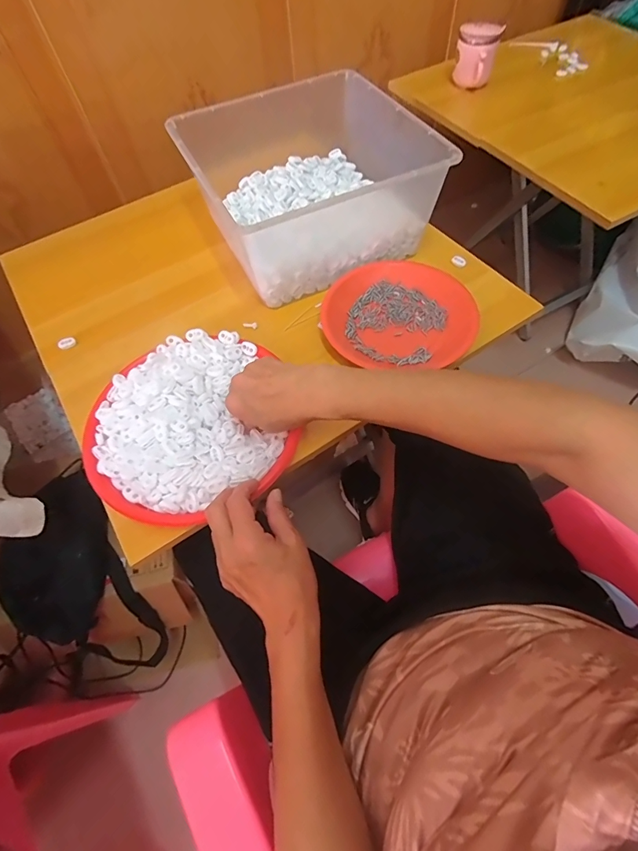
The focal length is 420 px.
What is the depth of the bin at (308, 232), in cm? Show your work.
Edges: (224, 238), (458, 147)
True size ≈ 36.9 cm
Size in pixels = √((458 - 224)² + (238 - 147)²) = 251 px
Depth = focal length · true size / size in pixels = 420 · 36.9 / 251 = 61.7 cm
